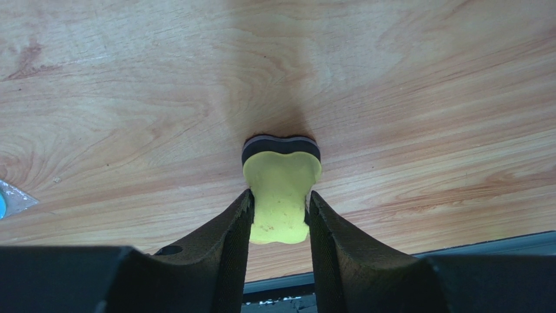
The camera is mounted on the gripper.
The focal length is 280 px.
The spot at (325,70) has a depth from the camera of 12 cm.
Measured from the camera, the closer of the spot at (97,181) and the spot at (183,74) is the spot at (183,74).
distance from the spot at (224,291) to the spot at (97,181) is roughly 12 cm
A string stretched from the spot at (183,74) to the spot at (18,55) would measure 6 cm.
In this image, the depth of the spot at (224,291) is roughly 7 cm.
